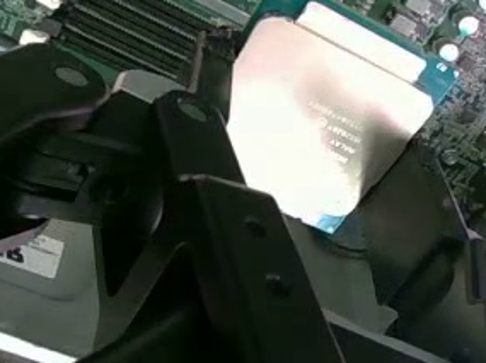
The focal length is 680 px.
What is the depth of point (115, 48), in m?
0.28
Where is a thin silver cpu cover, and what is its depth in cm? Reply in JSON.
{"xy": [328, 104], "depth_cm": 14.7}
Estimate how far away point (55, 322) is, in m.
0.19
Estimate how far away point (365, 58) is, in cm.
14.5
